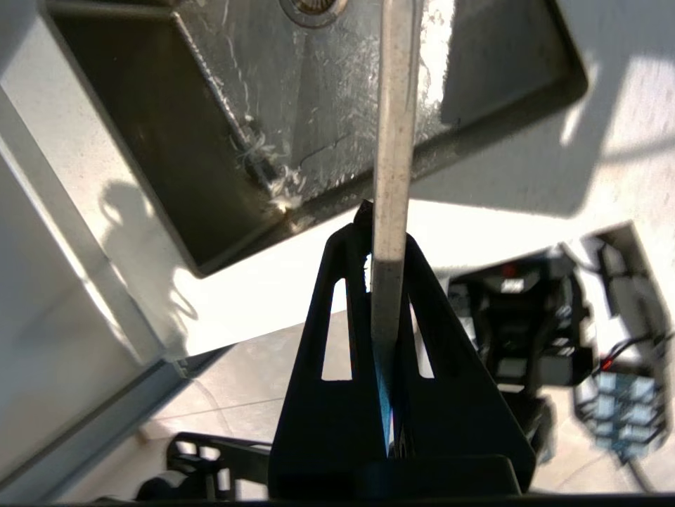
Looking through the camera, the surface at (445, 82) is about 58.1 cm away.
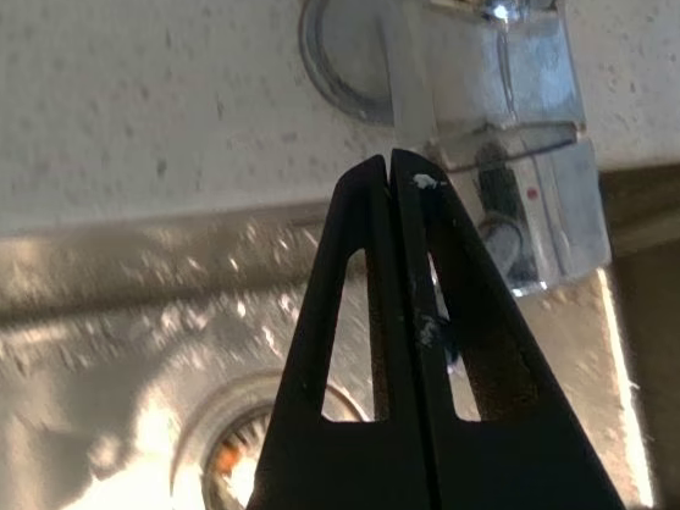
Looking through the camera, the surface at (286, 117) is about 25.5 cm away.
